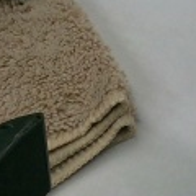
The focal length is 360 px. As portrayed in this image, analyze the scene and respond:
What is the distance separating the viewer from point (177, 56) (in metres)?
0.164

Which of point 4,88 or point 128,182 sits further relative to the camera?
point 4,88

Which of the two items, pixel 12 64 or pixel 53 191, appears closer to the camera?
pixel 53 191

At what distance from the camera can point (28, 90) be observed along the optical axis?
16.6 centimetres

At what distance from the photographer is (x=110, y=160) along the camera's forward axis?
0.476 feet

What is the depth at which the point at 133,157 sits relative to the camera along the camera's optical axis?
0.468 feet

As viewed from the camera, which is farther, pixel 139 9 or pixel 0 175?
pixel 139 9

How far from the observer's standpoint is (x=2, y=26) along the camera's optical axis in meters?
0.199

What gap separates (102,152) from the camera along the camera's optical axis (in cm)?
14.8

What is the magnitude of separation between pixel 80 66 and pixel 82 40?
16mm

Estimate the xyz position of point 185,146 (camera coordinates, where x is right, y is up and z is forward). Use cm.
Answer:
(3.5, -1.9, 13.7)

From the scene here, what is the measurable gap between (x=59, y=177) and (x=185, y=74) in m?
0.069

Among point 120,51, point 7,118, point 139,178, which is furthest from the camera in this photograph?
point 120,51

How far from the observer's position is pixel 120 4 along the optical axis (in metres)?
0.198

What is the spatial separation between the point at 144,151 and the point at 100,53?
5.1 centimetres

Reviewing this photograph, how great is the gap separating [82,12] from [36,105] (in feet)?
0.192

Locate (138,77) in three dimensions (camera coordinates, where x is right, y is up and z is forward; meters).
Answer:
(0.019, 0.009, 0.165)

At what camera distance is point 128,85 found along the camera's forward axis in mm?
164

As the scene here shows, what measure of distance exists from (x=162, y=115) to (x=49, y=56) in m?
0.061

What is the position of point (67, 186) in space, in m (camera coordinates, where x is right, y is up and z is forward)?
(-0.011, -0.035, 0.145)

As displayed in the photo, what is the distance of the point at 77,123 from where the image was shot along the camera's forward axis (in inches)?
5.83

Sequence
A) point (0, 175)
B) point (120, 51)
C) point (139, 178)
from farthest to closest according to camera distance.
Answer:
point (120, 51) > point (139, 178) > point (0, 175)
